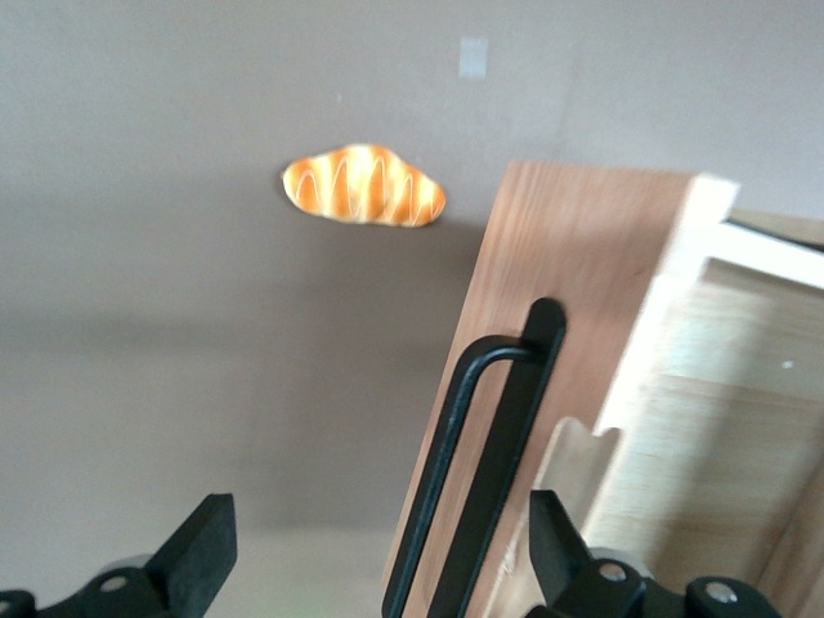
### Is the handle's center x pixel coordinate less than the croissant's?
no

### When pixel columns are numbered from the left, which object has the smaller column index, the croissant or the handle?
the croissant

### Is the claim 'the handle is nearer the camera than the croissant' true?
yes

